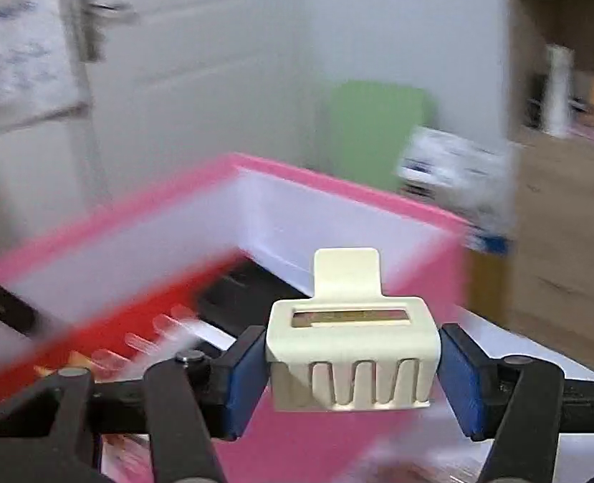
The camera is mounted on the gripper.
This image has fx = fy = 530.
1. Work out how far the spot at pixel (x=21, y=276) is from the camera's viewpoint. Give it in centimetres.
32.0 centimetres
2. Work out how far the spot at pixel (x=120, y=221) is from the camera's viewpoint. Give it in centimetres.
36.5 centimetres
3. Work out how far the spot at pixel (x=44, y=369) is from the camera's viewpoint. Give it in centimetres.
32.7 centimetres
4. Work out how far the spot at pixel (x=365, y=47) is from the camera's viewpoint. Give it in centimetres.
161.4 centimetres
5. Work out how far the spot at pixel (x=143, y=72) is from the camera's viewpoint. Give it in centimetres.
134.9 centimetres
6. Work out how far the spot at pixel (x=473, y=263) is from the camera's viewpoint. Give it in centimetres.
134.4 centimetres
